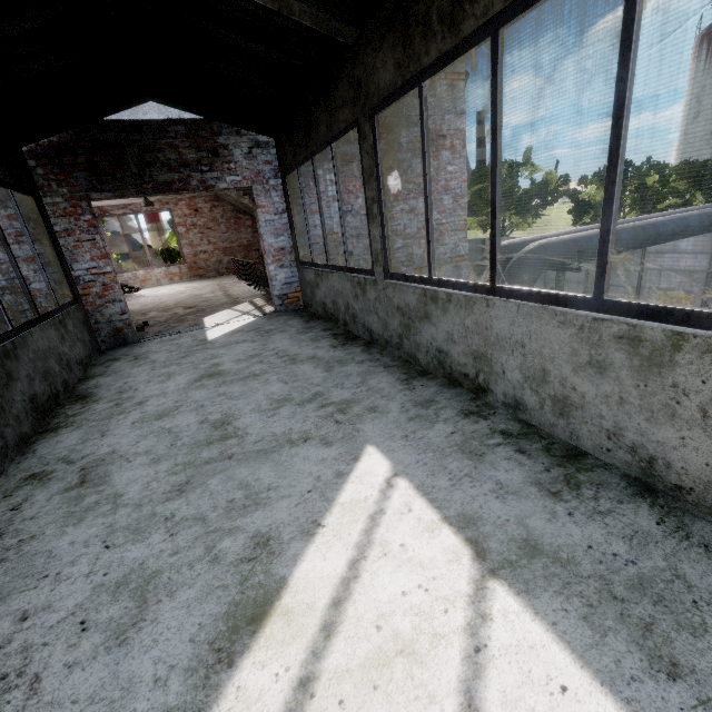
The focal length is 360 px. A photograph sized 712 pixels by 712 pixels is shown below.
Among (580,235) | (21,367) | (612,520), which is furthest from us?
(580,235)

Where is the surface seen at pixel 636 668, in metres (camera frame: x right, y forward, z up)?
(0.87, 1.11, -0.97)

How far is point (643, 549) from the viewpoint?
4.82 ft

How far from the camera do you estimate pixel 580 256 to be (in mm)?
6402

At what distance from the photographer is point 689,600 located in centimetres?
127

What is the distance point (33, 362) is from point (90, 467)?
1.77 meters

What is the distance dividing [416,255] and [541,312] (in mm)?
5948

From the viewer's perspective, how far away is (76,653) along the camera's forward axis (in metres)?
1.36

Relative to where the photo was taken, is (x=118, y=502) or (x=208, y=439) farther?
(x=208, y=439)

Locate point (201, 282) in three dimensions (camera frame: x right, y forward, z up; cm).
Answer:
(-612, 1415, 294)

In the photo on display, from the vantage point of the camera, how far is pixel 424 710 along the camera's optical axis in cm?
108

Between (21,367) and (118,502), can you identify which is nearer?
(118,502)

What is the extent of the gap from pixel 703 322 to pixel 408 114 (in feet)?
23.1

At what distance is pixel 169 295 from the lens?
11391mm

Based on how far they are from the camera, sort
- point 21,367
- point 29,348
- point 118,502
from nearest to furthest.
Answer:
1. point 118,502
2. point 21,367
3. point 29,348

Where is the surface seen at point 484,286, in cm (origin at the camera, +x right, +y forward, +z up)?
(90, 250, 49)

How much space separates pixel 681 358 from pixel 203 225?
53.8ft

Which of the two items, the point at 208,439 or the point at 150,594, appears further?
the point at 208,439

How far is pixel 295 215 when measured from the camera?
6457mm

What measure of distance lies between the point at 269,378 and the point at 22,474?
2.00 m

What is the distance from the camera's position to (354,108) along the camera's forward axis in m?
3.42

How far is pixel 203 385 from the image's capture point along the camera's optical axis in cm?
378

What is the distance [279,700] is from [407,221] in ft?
24.6
